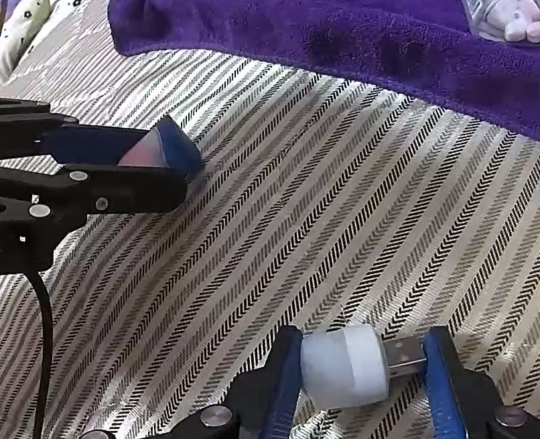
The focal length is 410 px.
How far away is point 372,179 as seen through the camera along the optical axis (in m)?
0.153

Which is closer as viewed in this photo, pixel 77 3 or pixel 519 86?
pixel 519 86

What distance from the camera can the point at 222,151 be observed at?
0.188m

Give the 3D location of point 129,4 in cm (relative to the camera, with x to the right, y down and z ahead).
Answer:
(-10.1, -14.1, 24.0)

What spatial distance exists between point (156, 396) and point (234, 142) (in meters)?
0.114

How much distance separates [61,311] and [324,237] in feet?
0.425

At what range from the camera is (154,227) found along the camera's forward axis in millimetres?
179

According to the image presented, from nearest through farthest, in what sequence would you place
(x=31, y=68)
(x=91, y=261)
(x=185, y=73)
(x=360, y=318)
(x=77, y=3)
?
1. (x=360, y=318)
2. (x=91, y=261)
3. (x=185, y=73)
4. (x=31, y=68)
5. (x=77, y=3)

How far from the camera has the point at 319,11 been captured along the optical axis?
0.524ft

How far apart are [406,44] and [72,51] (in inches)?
12.52

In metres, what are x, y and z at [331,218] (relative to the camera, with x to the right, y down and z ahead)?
(0.023, 0.000, 0.150)

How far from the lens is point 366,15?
0.147m

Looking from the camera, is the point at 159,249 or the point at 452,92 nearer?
the point at 452,92

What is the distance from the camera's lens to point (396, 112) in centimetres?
16.5

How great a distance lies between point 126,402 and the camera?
142 mm

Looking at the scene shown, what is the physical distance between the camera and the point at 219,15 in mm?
204

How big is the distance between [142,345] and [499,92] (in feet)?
0.546

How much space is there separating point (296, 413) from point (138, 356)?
6.8 centimetres

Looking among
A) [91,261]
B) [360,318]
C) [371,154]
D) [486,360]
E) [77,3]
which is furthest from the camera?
[77,3]

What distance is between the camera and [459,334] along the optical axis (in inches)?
4.48

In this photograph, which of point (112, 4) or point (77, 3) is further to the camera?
point (77, 3)

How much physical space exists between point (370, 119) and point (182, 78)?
0.122 metres

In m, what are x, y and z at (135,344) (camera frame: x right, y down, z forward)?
(-0.055, 0.048, 0.153)
